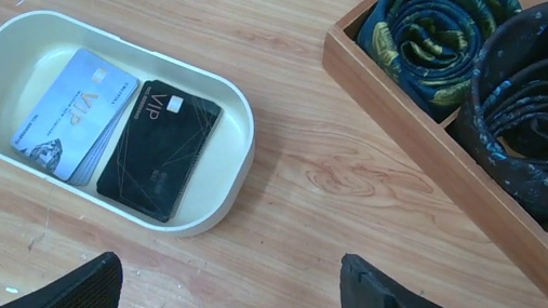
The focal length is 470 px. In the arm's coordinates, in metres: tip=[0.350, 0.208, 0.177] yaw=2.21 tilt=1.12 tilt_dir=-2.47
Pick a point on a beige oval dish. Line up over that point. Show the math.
Beige oval dish: pixel (31, 45)
Going straight down, the gripper lands at: (257, 294)
Gap right in the image: about -0.156 m
Gap up in the image: about 0.171 m
Image right, in the arm's axes = (cos(yaw), sin(yaw)) = (cos(2.21), sin(2.21)) = (-0.597, 0.803)
Image up, in the arm's axes = (-sin(yaw), cos(yaw)) = (-0.803, -0.597)
Move = gap right * image right + gap up * image up = -0.156 * (-0.597, 0.803) + 0.171 * (-0.803, -0.597) = (-0.044, -0.227) m
Goal = tip + move = (0.350, 0.208) + (-0.044, -0.227) = (0.306, -0.019) m
Distance to move = sqrt((-0.044)^2 + (-0.227)^2) = 0.231 m
Already lined up (within 0.02 m)? 0.231 >= 0.02, so no
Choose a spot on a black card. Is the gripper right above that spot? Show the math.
Black card: pixel (143, 181)
Going straight down, the gripper lands at: (257, 294)
Gap right in the image: about -0.075 m
Gap up in the image: about 0.073 m
Image right, in the arm's axes = (cos(yaw), sin(yaw)) = (cos(2.21), sin(2.21)) = (-0.597, 0.803)
Image up, in the arm's axes = (-sin(yaw), cos(yaw)) = (-0.803, -0.597)
Move = gap right * image right + gap up * image up = -0.075 * (-0.597, 0.803) + 0.073 * (-0.803, -0.597) = (-0.014, -0.104) m
Goal = tip + move = (0.350, 0.208) + (-0.014, -0.104) = (0.336, 0.104) m
Distance to move = sqrt((-0.014)^2 + (-0.104)^2) = 0.105 m
Lined up (within 0.02 m)? 0.105 >= 0.02, so no
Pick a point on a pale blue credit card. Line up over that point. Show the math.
Pale blue credit card: pixel (85, 98)
Going straight down, the gripper lands at: (257, 294)
Gap right in the image: about -0.118 m
Gap up in the image: about 0.133 m
Image right, in the arm's axes = (cos(yaw), sin(yaw)) = (cos(2.21), sin(2.21)) = (-0.597, 0.803)
Image up, in the arm's axes = (-sin(yaw), cos(yaw)) = (-0.803, -0.597)
Move = gap right * image right + gap up * image up = -0.118 * (-0.597, 0.803) + 0.133 * (-0.803, -0.597) = (-0.036, -0.174) m
Goal = tip + move = (0.350, 0.208) + (-0.036, -0.174) = (0.314, 0.034) m
Distance to move = sqrt((-0.036)^2 + (-0.174)^2) = 0.178 m
Already lined up (within 0.02 m)? 0.178 >= 0.02, so no
